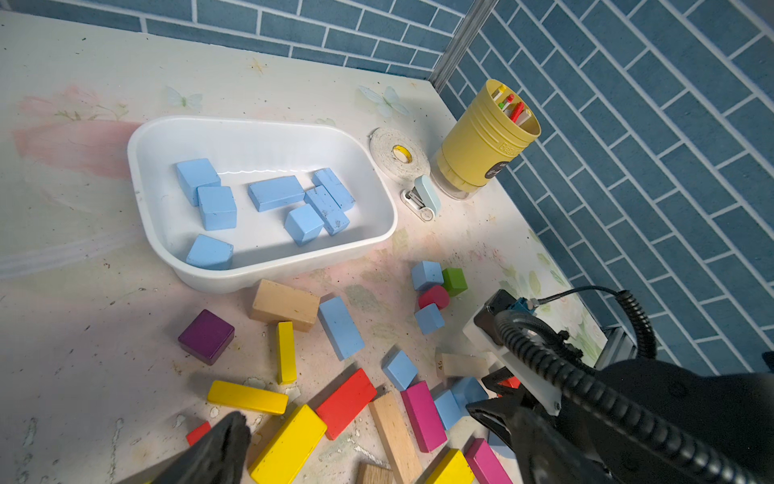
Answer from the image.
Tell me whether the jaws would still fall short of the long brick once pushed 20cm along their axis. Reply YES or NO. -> NO
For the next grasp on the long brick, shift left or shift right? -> That's left.
